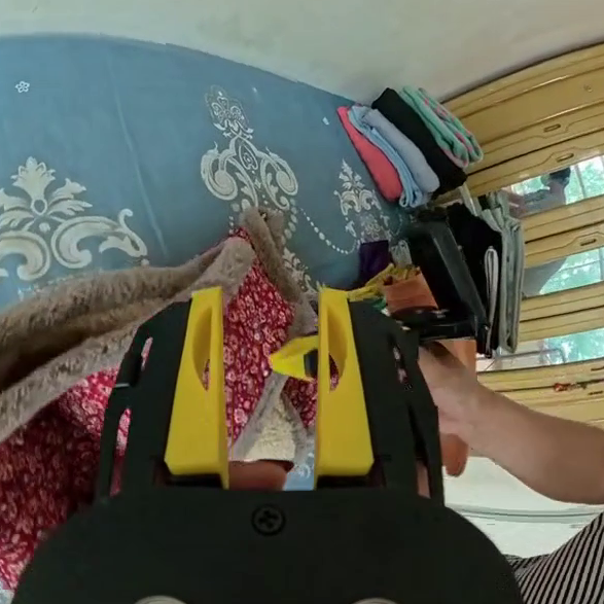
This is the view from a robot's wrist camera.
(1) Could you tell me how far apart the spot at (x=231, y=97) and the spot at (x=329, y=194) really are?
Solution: about 312 millimeters
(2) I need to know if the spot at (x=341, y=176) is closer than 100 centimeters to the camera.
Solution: yes
